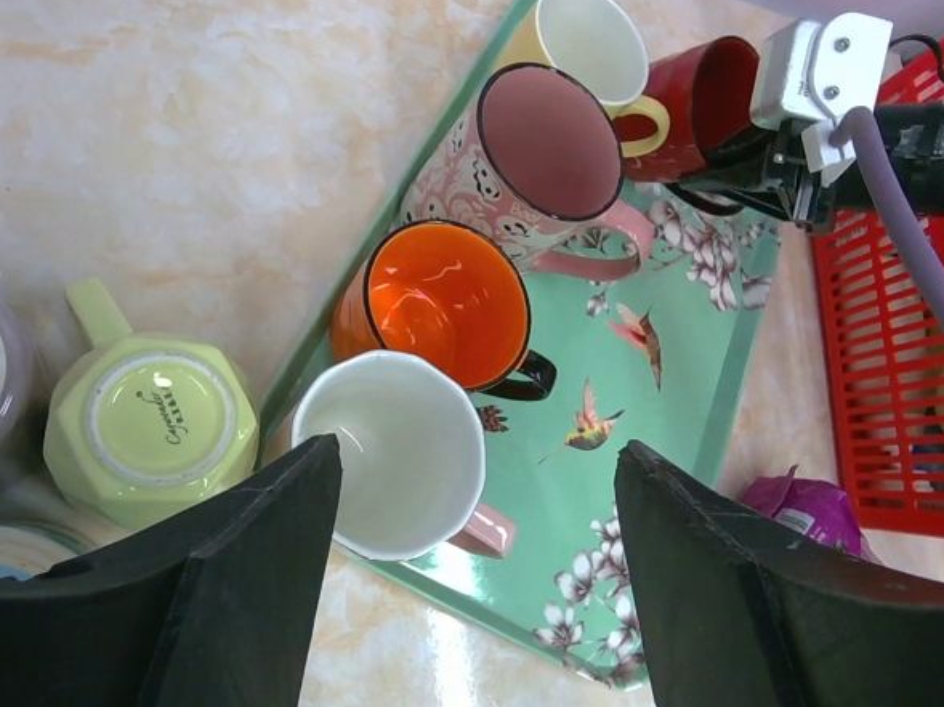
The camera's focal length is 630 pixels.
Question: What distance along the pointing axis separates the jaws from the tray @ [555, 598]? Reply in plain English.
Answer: The tray is 6.7cm ahead.

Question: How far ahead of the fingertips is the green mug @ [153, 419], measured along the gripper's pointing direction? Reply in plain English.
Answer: 4.6cm from the fingertips.

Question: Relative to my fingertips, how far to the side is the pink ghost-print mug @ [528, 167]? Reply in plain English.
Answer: For the pink ghost-print mug @ [528, 167]: 2.6cm to the right.

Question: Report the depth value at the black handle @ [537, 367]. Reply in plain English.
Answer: It's about 33.5cm away.

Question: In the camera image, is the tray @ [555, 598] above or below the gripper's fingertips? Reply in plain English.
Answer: In the camera image, the tray @ [555, 598] is below the gripper's fingertips.

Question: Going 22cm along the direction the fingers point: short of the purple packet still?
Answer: no

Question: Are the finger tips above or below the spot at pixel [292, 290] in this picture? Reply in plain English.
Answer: The finger tips appear below the spot at pixel [292, 290] in the picture.

